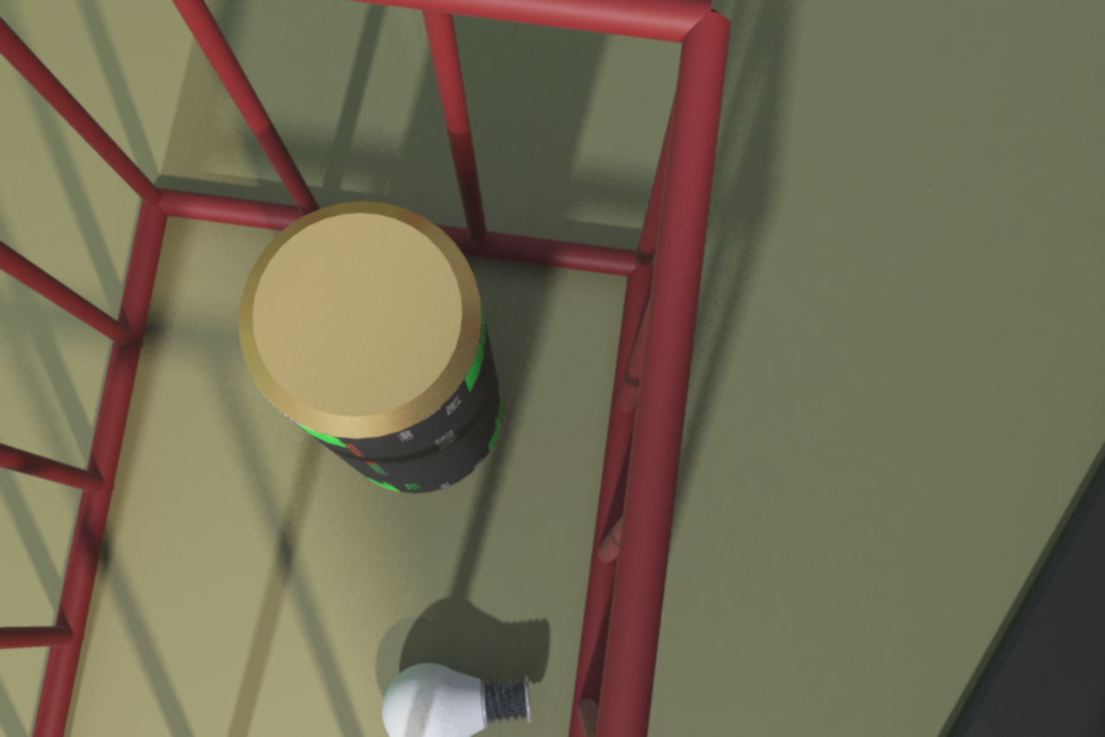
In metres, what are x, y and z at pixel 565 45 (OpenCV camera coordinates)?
(0.004, -0.108, 0.433)

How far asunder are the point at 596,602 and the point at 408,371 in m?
0.140

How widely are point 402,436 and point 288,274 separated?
43 mm

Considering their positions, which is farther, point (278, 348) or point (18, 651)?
point (18, 651)

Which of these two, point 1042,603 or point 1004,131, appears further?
point 1004,131

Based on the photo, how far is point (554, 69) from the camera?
0.431 meters

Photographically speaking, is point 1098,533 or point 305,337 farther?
point 1098,533

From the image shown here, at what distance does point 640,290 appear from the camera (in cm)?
40.6

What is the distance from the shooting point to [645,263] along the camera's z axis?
15.75 inches

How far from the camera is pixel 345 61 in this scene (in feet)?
1.415

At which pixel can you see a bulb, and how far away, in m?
(450,702), 0.369 m

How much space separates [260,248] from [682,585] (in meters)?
0.173

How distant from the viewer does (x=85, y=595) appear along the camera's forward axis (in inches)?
15.34

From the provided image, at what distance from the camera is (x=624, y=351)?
15.87 inches

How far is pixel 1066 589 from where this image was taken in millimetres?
389

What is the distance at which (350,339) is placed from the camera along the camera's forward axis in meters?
0.276

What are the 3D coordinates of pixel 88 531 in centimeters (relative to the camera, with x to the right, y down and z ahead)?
(-14.1, 4.9, 39.2)

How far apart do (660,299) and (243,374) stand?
216 mm
